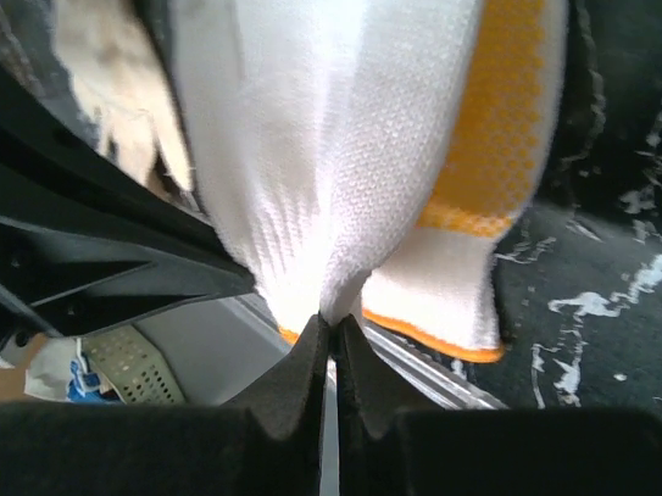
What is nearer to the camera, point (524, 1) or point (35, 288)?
point (524, 1)

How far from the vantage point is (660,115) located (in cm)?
11.4

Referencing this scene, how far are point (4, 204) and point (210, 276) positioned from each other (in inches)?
2.64

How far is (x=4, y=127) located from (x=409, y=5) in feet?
0.427

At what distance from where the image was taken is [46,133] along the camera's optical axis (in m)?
0.164

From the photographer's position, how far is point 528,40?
0.378 feet

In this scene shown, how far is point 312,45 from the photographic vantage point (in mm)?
150

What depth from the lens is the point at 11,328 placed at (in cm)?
18.0

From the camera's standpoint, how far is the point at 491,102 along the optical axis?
4.79 inches

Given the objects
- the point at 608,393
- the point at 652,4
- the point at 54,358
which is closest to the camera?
the point at 652,4

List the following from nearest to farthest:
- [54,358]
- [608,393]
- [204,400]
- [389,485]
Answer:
1. [389,485]
2. [608,393]
3. [204,400]
4. [54,358]

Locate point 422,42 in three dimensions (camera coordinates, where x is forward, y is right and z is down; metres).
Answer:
(0.108, 0.021, -0.046)

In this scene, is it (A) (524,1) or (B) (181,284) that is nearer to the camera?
(A) (524,1)

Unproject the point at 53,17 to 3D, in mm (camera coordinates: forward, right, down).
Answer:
(369, -211, -175)

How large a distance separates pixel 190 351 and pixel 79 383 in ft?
0.734

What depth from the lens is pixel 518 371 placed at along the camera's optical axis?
19.6cm

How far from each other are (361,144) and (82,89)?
34.3cm

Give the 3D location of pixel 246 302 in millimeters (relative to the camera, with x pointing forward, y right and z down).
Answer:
(383, -67, 44)

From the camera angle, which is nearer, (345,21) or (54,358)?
(345,21)

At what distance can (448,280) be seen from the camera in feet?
0.555

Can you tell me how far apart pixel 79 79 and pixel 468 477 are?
41.2cm

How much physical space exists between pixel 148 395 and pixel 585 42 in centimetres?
77.7

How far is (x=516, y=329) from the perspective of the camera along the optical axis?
185 mm
